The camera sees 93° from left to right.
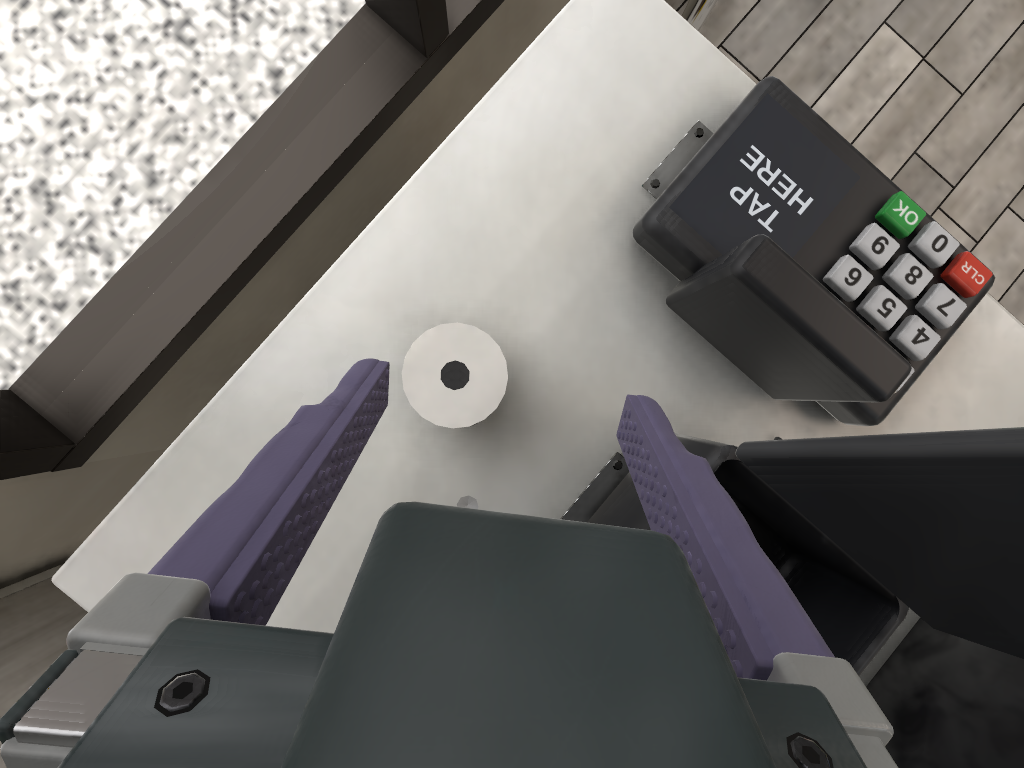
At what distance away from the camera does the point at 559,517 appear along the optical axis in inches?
14.66

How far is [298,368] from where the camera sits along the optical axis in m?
0.364

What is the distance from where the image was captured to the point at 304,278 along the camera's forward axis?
87.4 centimetres

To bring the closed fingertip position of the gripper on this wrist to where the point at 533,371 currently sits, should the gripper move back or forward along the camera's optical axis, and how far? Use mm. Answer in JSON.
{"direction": "forward", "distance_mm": 205}

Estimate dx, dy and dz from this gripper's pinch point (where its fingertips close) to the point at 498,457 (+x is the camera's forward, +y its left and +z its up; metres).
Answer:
(0.202, 0.008, -0.051)

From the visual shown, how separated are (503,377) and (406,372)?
5.8 centimetres

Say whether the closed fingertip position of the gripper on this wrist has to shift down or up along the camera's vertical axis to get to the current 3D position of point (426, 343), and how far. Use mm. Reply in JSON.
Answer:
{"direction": "up", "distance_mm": 30}

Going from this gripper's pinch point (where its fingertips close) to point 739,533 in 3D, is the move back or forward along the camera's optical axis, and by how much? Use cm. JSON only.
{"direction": "back", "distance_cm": 6.5}

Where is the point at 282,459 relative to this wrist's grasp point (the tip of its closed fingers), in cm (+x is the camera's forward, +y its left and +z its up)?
(-6.4, 4.7, -1.1)

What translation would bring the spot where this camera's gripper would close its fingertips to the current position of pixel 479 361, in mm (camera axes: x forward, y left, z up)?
(125, 18, 19)

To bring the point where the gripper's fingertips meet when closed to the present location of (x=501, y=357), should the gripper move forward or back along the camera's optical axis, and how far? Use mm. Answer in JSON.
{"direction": "forward", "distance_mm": 126}

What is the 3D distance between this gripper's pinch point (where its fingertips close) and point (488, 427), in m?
0.205

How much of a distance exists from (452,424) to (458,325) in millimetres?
60

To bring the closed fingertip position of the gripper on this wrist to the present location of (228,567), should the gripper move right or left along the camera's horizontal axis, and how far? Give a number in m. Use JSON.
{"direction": "left", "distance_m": 0.043}

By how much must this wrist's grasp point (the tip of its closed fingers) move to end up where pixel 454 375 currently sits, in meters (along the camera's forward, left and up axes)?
(0.124, 0.033, 0.010)

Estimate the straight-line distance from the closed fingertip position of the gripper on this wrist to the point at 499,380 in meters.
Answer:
0.126

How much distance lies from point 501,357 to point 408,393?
0.197 feet

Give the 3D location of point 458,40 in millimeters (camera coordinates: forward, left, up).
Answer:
(725, 80, 514)

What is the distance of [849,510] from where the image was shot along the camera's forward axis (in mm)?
224

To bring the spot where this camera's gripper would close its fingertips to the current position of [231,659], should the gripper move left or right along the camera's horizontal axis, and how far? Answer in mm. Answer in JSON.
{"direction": "left", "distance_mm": 29}
